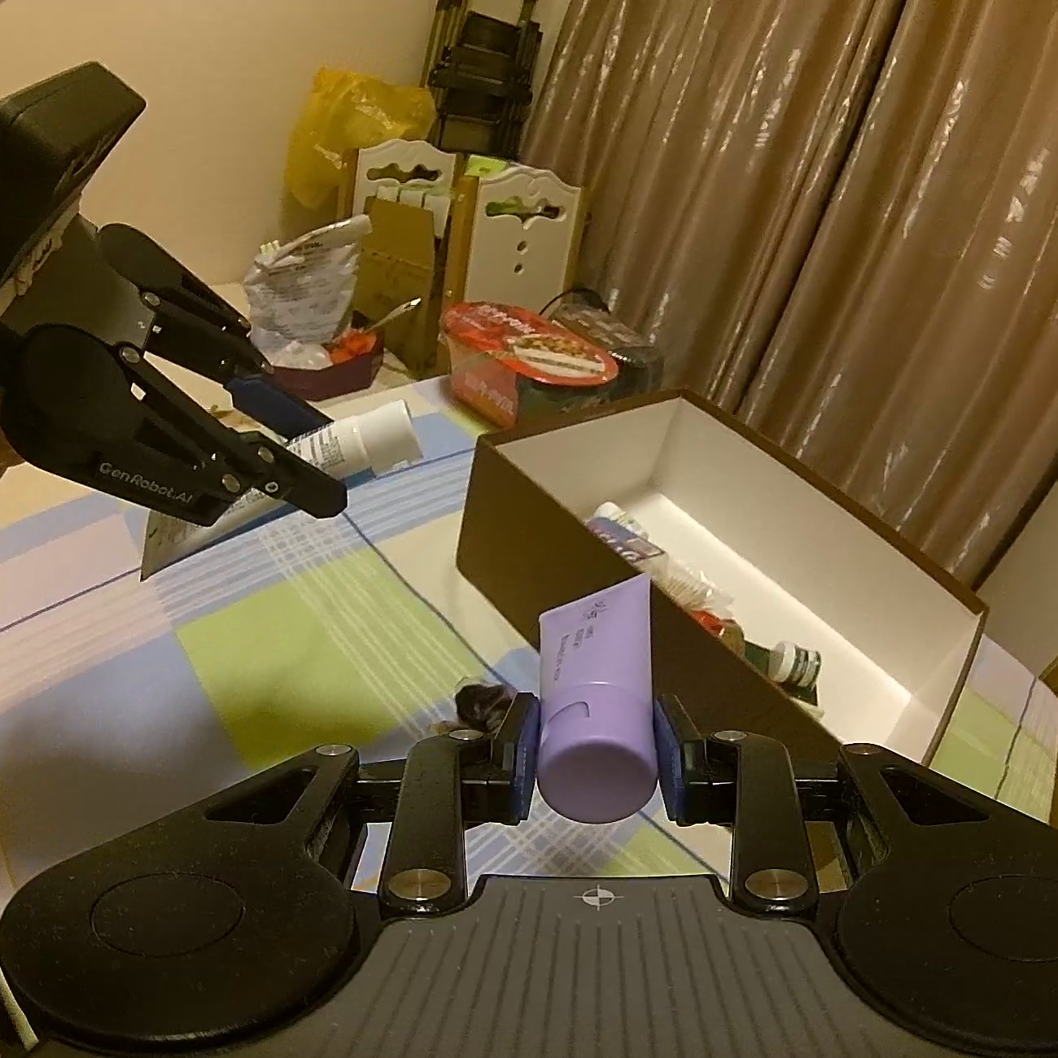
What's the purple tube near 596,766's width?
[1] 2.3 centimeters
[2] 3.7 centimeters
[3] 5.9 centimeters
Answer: 1
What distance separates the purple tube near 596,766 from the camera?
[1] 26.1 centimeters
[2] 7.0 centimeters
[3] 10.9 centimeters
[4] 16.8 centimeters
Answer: 3
